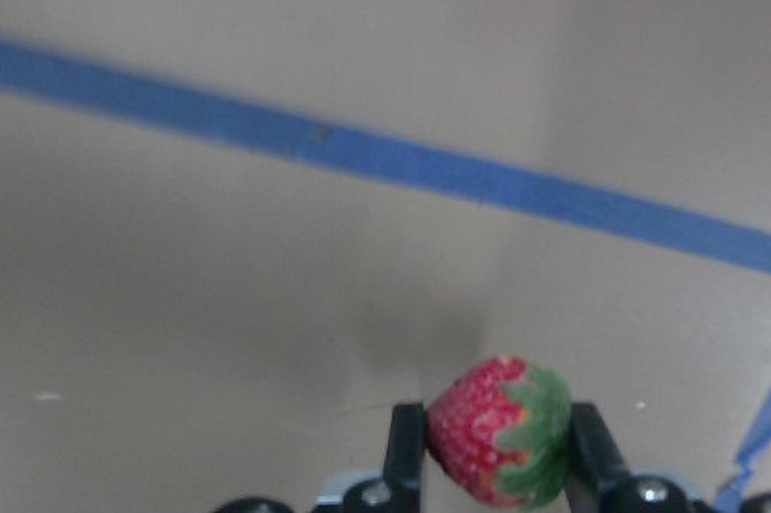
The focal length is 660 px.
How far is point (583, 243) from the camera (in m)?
0.146
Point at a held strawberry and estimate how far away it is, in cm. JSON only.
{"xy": [499, 431], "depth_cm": 13.2}
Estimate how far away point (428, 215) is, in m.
0.139
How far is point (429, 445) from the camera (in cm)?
14.3
